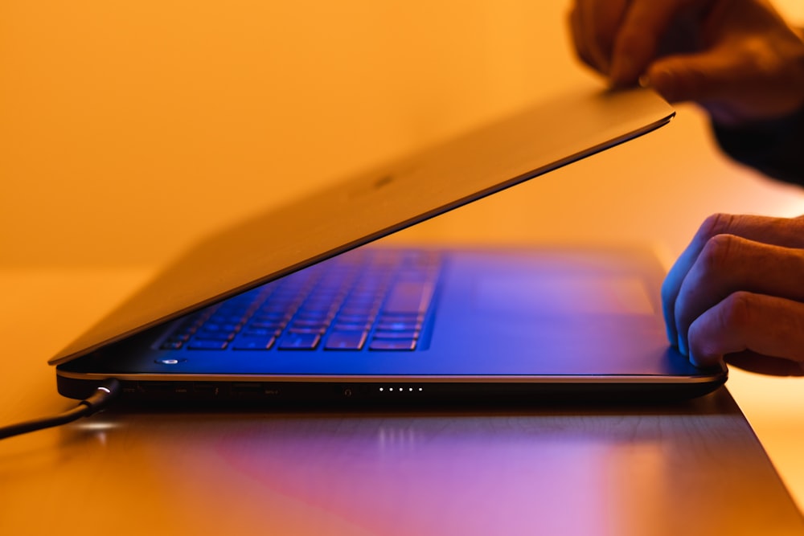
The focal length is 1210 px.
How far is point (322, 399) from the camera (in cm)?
44.1
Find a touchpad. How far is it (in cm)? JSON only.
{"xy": [563, 294], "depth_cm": 54.2}
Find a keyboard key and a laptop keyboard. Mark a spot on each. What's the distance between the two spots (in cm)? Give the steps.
Keyboard key: pixel (408, 297), depth: about 53.6 cm
Laptop keyboard: pixel (325, 307), depth: about 52.3 cm
Gap in the image plane: about 3.6 cm
Depth gap = 53.6 - 52.3 = 1.3 cm
Total distance = sqrt(gap in the image plane^2 + depth gap^2) = sqrt(3.6^2 + 1.3^2) = 3.8 cm
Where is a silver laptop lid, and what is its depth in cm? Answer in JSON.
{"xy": [382, 203], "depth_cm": 45.7}
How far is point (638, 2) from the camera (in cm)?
61.8
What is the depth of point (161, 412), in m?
0.45
